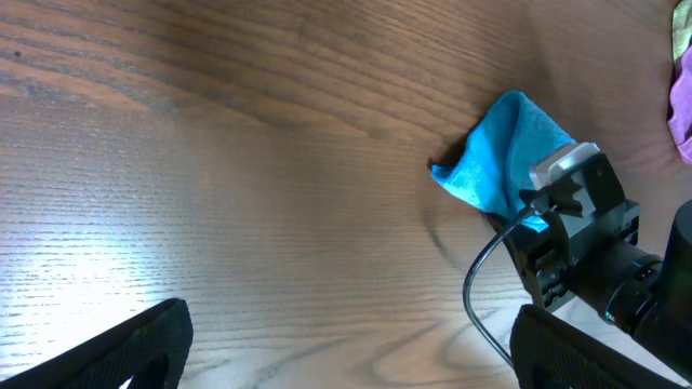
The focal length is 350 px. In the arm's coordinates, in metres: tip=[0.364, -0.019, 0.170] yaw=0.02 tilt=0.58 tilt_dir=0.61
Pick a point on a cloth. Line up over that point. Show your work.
Cloth: pixel (517, 135)
Going straight down, the gripper lands at: (226, 207)
Error right in the picture ≈ 0.275 m
Error up in the picture ≈ 0.056 m
Picture right, in the arm's axes = (cos(yaw), sin(yaw)) = (cos(0.02), sin(0.02)) = (1.000, 0.020)
Picture up, in the arm's axes = (-sin(yaw), cos(yaw)) = (-0.020, 1.000)
Move = error right × picture right + error up × picture up = 0.275 × (1.000, 0.020) + 0.056 × (-0.020, 1.000) = (0.274, 0.061) m
Target = tip + move = (0.364, -0.019) + (0.274, 0.061) = (0.638, 0.042) m
Length of the move = √(0.274² + 0.061²) = 0.281 m
Lined up before the move (within 0.02 m)? 0.281 ≥ 0.02, so no
